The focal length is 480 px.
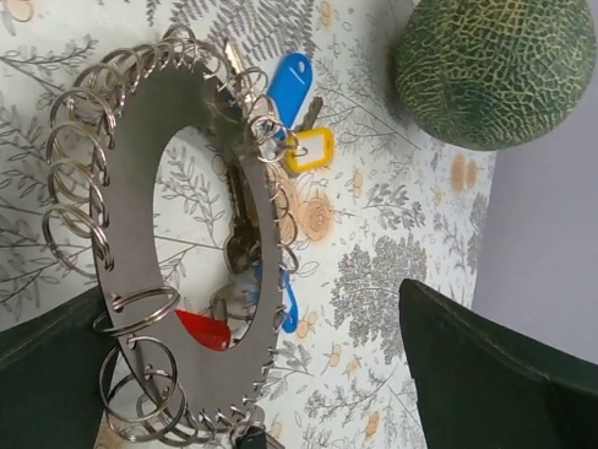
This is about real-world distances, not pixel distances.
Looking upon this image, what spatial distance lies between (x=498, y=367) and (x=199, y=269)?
0.512 feet

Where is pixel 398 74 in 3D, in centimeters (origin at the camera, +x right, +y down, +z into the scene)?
(6.7, -10.2, 33.2)

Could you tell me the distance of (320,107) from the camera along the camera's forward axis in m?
0.29

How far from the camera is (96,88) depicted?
170 mm

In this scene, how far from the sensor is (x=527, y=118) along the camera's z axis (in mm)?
297

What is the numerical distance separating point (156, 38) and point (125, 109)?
5.6 centimetres

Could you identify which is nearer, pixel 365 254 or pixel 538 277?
pixel 365 254

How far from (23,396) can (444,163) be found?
1.374 feet

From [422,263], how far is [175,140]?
0.29 metres

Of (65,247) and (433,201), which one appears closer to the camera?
(65,247)

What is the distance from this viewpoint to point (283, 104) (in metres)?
0.25

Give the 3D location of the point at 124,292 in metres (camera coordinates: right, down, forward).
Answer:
(-0.050, 0.020, 0.135)

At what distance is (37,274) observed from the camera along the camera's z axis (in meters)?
0.16

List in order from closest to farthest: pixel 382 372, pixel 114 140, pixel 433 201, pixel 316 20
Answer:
pixel 114 140 → pixel 316 20 → pixel 382 372 → pixel 433 201

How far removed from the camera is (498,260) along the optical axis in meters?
0.58

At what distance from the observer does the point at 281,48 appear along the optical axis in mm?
254

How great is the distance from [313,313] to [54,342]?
21.4 centimetres

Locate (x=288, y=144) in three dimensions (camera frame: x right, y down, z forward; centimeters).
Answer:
(-0.6, -4.3, 26.0)

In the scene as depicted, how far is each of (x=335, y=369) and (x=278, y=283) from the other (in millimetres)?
122

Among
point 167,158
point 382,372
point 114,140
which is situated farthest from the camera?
point 382,372

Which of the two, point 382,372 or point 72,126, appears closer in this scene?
point 72,126

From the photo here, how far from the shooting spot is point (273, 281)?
230mm

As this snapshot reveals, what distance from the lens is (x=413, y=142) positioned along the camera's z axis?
0.40 m
